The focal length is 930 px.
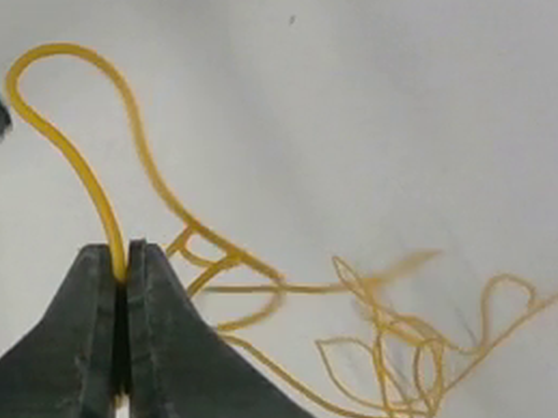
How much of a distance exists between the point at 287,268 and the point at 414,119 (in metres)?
0.114

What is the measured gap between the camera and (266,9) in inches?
23.67

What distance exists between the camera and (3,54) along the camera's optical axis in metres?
0.647

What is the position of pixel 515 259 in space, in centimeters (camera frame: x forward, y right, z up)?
(52.6, 12.4, -2.6)

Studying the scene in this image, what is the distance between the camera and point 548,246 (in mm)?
523

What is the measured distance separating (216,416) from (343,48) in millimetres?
516

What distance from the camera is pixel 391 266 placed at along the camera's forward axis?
0.541m

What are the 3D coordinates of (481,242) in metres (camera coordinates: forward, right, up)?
(0.532, 0.108, -0.017)

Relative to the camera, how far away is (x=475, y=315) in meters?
0.524

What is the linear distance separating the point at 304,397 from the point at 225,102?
0.188 m

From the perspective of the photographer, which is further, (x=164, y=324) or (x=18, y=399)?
(x=164, y=324)

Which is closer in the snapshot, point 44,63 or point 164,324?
point 164,324

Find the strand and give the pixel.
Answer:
(78, 171)

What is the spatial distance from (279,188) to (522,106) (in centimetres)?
14.5

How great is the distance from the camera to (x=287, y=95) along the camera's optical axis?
582 millimetres

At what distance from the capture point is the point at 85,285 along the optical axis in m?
0.119

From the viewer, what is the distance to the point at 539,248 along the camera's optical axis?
52.4cm

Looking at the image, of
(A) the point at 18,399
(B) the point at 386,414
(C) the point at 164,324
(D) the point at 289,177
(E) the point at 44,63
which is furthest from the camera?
(E) the point at 44,63
